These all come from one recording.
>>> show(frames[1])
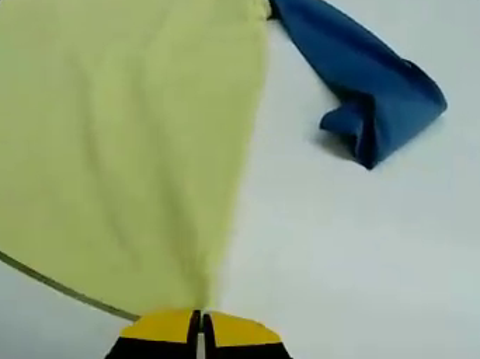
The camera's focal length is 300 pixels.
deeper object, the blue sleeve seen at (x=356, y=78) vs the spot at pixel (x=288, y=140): The blue sleeve seen at (x=356, y=78).
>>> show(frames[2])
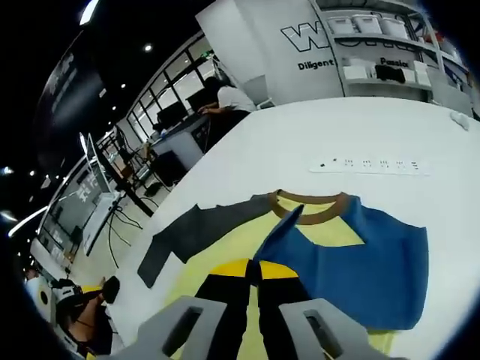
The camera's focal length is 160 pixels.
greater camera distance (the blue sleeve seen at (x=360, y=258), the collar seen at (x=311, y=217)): The collar.
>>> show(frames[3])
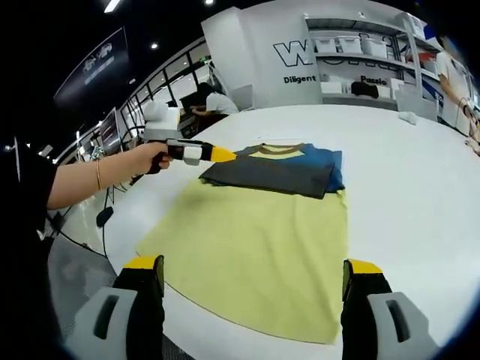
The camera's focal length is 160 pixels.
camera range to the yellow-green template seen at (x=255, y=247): 8.4 inches.
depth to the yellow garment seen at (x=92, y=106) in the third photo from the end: 6.7 inches.
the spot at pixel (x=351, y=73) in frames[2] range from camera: 42.0 inches.
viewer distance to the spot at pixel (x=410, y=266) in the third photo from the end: 5.8 inches.
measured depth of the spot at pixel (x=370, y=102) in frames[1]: 6.6 inches.
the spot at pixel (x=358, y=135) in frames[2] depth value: 13.4 inches.
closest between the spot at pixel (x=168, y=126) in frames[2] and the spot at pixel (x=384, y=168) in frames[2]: The spot at pixel (x=384, y=168) in frames[2].
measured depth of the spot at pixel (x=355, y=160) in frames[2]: 11.1 inches.
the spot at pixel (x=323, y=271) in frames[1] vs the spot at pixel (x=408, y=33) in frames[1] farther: The spot at pixel (x=408, y=33) in frames[1].
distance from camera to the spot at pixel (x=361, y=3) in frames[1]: 11.1 inches.
